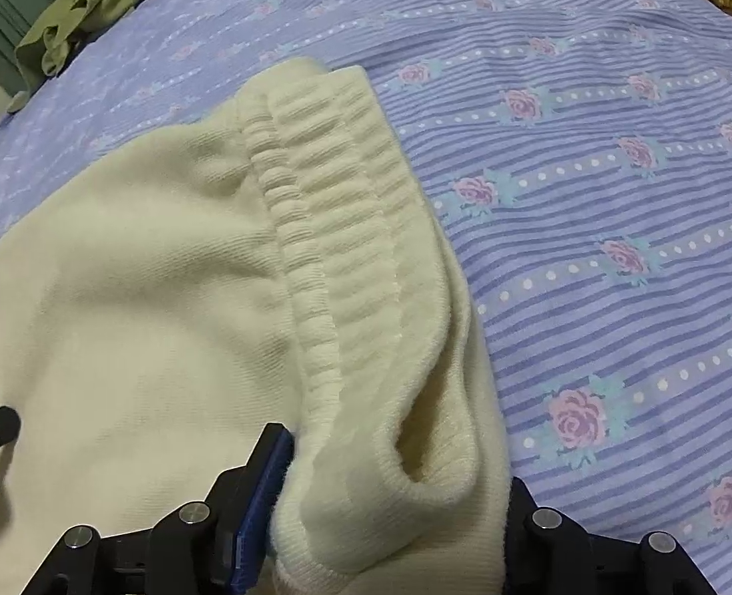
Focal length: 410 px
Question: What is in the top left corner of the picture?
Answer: It is a piece of crumpled olive-green fabric.

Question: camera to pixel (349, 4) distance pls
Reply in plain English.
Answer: Depth: 10.8 in.

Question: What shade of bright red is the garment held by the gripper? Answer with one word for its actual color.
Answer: Cream

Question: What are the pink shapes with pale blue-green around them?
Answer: Printed roses with leaves

